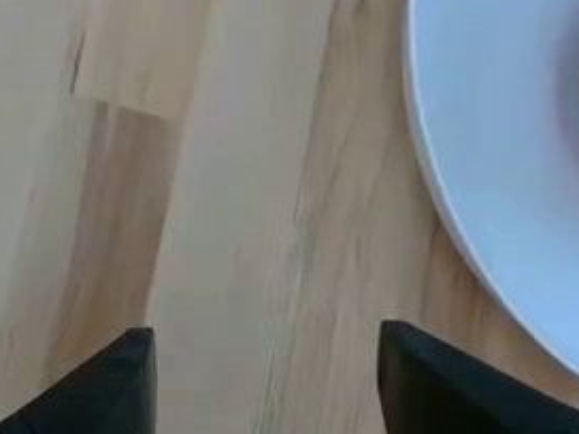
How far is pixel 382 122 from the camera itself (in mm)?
260

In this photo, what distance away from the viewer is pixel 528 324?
0.813 ft

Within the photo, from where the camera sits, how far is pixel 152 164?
0.22 meters

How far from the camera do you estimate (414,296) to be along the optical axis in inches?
10.09

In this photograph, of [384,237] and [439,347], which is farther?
[384,237]

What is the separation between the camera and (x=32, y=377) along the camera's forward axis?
0.655 feet

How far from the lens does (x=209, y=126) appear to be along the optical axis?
0.23m

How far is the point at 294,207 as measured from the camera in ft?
0.79

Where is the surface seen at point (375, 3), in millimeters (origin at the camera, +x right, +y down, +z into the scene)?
(31, -80, 266)

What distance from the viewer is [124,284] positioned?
0.21 meters

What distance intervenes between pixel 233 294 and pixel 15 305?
70 mm

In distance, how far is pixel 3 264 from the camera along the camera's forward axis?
0.657 feet

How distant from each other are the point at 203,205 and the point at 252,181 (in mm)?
19

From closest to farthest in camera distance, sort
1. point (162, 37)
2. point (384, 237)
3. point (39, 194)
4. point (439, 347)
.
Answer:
point (439, 347)
point (39, 194)
point (162, 37)
point (384, 237)

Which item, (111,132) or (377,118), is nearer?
(111,132)

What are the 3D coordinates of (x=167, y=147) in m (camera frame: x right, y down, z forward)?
(-0.041, -0.023, 0.226)

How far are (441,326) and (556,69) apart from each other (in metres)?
0.12

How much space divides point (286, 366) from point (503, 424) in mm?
164

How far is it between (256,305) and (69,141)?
3.21 inches

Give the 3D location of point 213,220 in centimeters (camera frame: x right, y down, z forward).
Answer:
(-2.6, 0.1, 22.9)

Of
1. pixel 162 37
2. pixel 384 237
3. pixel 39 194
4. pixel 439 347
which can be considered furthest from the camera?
pixel 384 237

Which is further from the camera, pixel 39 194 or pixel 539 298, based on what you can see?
pixel 539 298

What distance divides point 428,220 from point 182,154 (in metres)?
0.10
